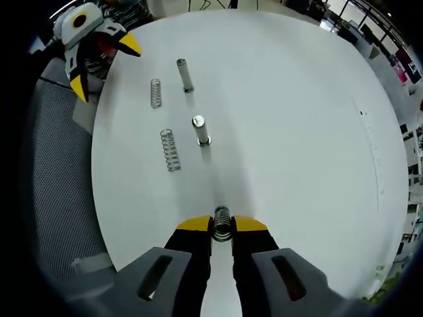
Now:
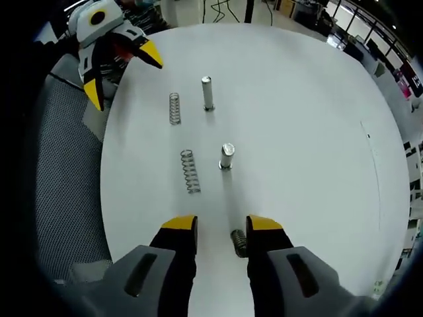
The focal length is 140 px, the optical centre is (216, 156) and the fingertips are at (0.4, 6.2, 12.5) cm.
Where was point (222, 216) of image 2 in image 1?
[204, 193]
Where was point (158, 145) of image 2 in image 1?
[141, 129]
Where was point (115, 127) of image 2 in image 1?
[103, 118]
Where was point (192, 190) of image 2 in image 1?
[172, 167]
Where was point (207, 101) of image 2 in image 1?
[186, 82]
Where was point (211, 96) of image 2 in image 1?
[188, 77]
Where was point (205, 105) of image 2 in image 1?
[184, 87]
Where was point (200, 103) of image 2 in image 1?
[180, 85]
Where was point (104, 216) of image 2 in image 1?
[95, 204]
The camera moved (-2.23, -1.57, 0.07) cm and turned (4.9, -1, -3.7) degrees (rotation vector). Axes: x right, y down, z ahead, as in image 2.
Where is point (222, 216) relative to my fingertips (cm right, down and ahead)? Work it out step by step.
Match in image 1: (204, 193)
Lens distortion: small
Corrected for the turn = (204, 193) rotated by (-4.9, 1, 3.7) degrees = (203, 205)
Disparity in x = 203 - 222 = -19 px
Pixels from centre = 203 - 216 = -13 px
Depth = (focal length * move right - pixels from centre * move ahead) / disparity = (140 * (-2.23) - (-13) * 0.07) / (-19) = (-312.2 - (-0.91)) / (-19) = -311.29 / (-19) = 16.4 cm
Right of the camera ≈ 0.7 cm
Down from the camera ≈ 7.6 cm
Offset = (right, down, depth) - fingertips = (0.7, 7.6, 16.4) - (0.4, 6.2, 12.5) = (0.3, 1.4, 3.9) cm
Is that point where the fingertips would close? no
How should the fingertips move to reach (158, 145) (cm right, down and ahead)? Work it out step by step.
Match in image 1: (141, 129)
Lens distortion: too large to triangulate
Estimated depth ≈ 18.7 cm
Right of the camera ≈ -8.2 cm
Down from the camera ≈ -1.6 cm
Offset = (right, down, depth) - fingertips = (-8.2, -1.6, 18.7) - (0.4, 6.2, 12.5) = (-8.6, -7.8, 6.2) cm
Is that point where the fingertips would close? no
